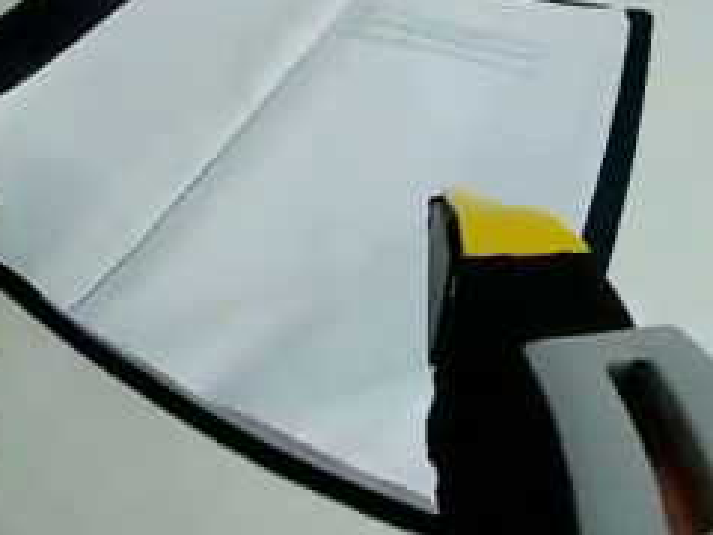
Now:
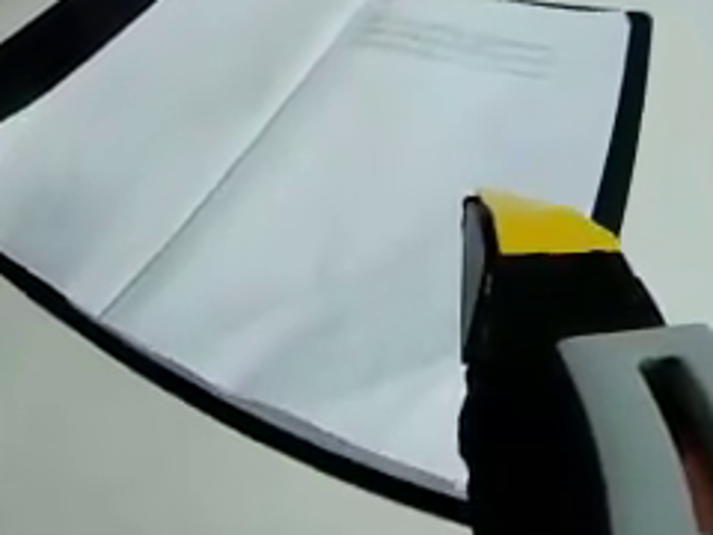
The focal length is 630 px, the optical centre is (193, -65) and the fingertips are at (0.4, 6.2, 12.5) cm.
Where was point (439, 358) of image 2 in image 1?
[415, 362]
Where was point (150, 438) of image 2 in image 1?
[124, 443]
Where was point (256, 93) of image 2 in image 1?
[243, 82]
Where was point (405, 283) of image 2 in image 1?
[388, 283]
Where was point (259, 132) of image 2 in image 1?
[245, 121]
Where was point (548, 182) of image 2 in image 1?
[537, 180]
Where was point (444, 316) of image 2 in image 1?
[429, 319]
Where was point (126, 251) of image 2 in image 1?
[102, 243]
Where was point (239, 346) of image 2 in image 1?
[215, 346]
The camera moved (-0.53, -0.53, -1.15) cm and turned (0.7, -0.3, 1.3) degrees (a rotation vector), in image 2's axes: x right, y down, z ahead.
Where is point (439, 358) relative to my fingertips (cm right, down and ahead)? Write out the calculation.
Same point in image 1: (415, 362)
Lens distortion: too large to triangulate
Depth ≈ 18.6 cm
Right of the camera ≈ 9.3 cm
Down from the camera ≈ 16.1 cm
From the fingertips = (right, down, depth) − fingertips = (9.3, 16.1, 18.6) − (0.4, 6.2, 12.5) = (8.9, 9.9, 6.1) cm
If I closed now, would that point be between the fingertips? no
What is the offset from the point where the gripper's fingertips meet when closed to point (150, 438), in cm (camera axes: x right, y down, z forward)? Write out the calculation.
Same point in image 1: (124, 443)
Lens distortion: too large to triangulate
Depth ≈ 19.7 cm
Right of the camera ≈ -1.8 cm
Down from the camera ≈ 20.7 cm
From the fingertips = (right, down, depth) − fingertips = (-1.8, 20.7, 19.7) − (0.4, 6.2, 12.5) = (-2.2, 14.5, 7.2) cm
If I closed now, would that point be between the fingertips? no
